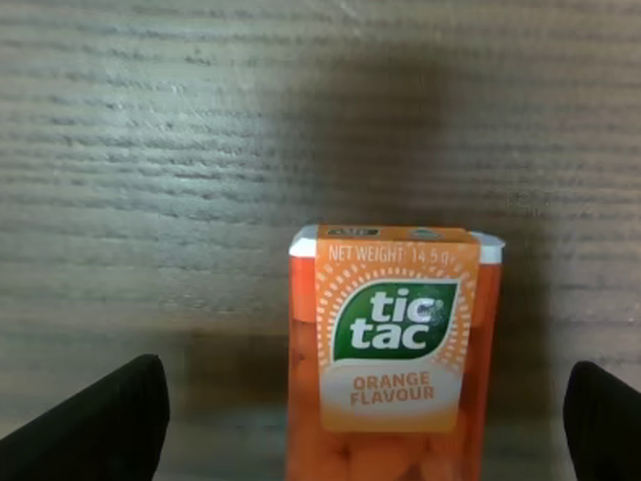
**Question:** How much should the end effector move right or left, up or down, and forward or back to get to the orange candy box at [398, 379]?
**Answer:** Right: 0.7 centimetres, up: 1.1 centimetres, back: 0.6 centimetres

